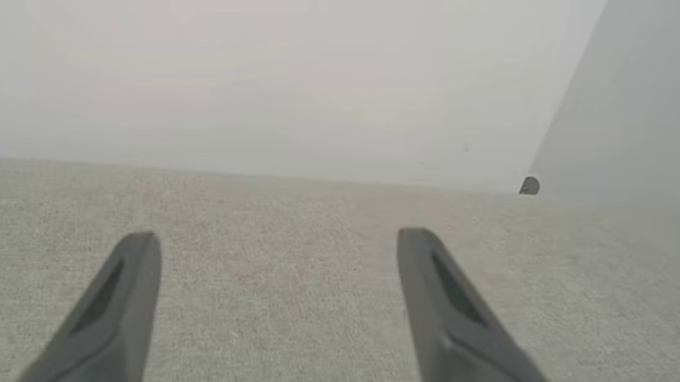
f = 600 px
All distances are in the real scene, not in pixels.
(1) Straight-line distance, pixel column 5, row 197 to pixel column 514, row 175?
Solution: 24.3 inches
(2) Roughly how far is pixel column 431, row 27 from pixel column 268, row 197 in the actual scene?
Solution: About 13.1 inches, straight-line.
(3) Which of pixel column 268, row 197 and pixel column 664, row 368 is the camera farther from?
Solution: Pixel column 268, row 197 lies farther out.
(4) Now determine: pixel column 644, row 311 or pixel column 514, row 175, which is farther from the camera?
Solution: pixel column 514, row 175
(5) Which has more distance from the camera: pixel column 598, row 297 or pixel column 431, row 27?
Solution: Pixel column 431, row 27 lies farther out.
(6) What's the depth of pixel column 5, row 197 in this frame?
Solution: About 13.0 inches.
(7) Tell me the distance between pixel column 644, row 311 and pixel column 664, row 368.
Solution: About 2.0 inches, straight-line.
